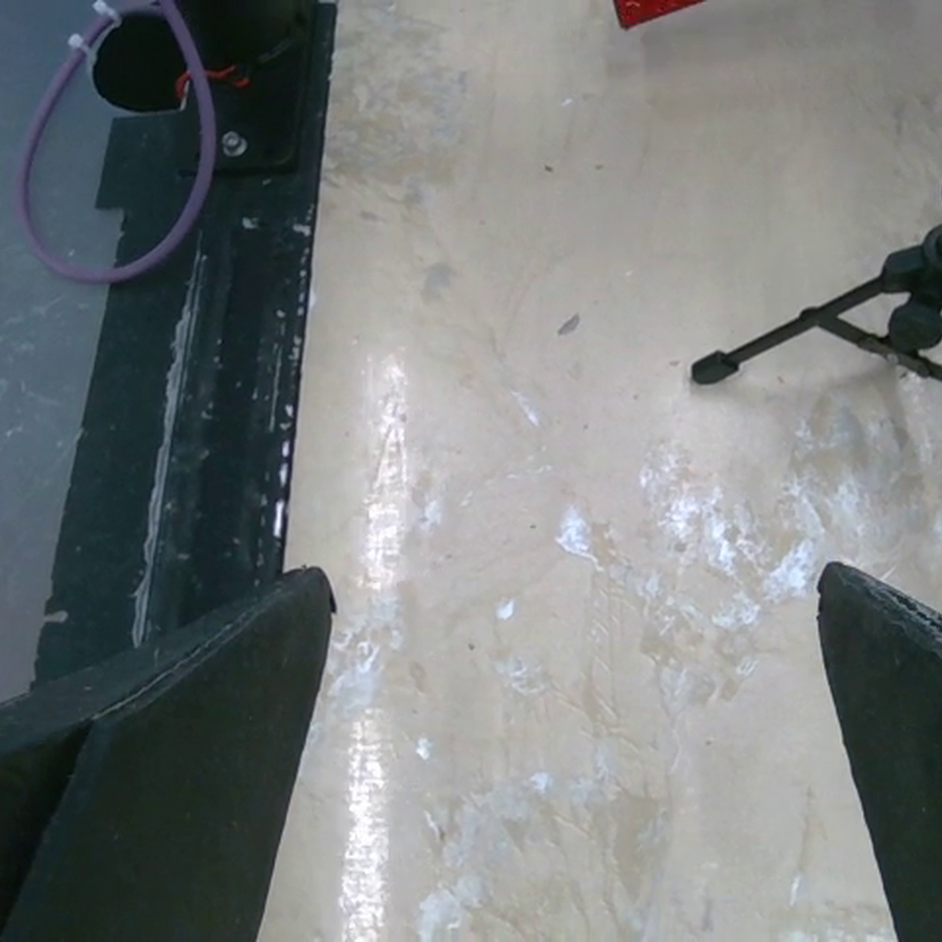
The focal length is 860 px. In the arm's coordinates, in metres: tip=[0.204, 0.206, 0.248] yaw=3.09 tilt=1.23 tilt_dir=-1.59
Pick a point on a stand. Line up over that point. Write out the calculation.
Stand: at (933, 273)
Going straight down, the gripper lands at: (614, 767)
Error right in the image ≈ 0.131 m
Error up in the image ≈ 0.173 m
Image right, in the arm's axes = (cos(yaw), sin(yaw)) = (cos(3.09), sin(3.09)) = (-0.999, 0.052)
Image up, in the arm's axes = (-sin(yaw), cos(yaw)) = (-0.052, -0.999)
Move = error right × image right + error up × image up = 0.131 × (-0.999, 0.052) + 0.173 × (-0.052, -0.999) = (-0.140, -0.166) m
Goal = tip + move = (0.204, 0.206) + (-0.140, -0.166) = (0.064, 0.040) m
Length of the move = √((-0.140)² + (-0.166)²) = 0.217 m
Lined up to begin with (within 0.02 m)? 0.217 ≥ 0.02, so no
